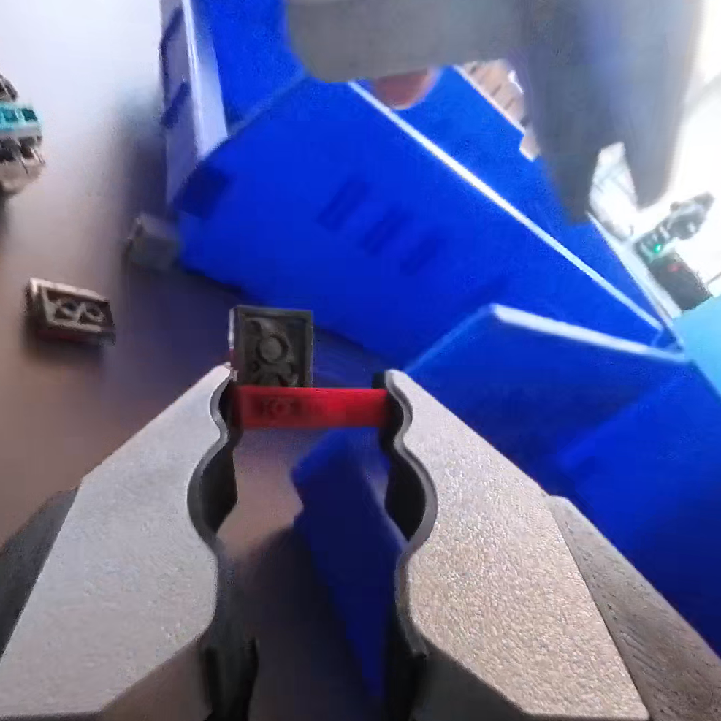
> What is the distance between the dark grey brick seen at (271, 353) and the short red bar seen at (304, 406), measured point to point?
0.5 in
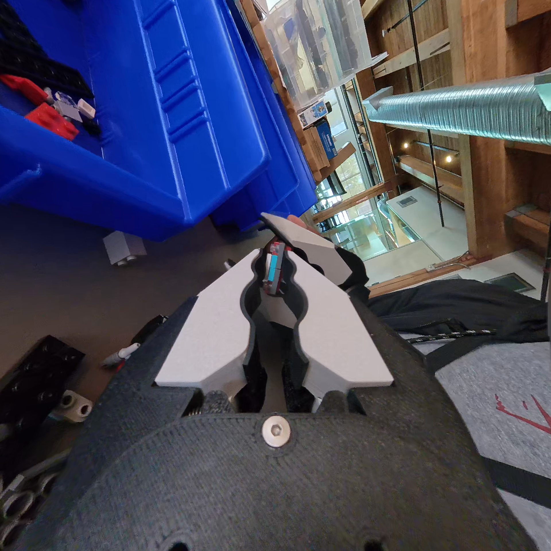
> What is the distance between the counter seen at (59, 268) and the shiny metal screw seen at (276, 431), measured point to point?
4.8 in
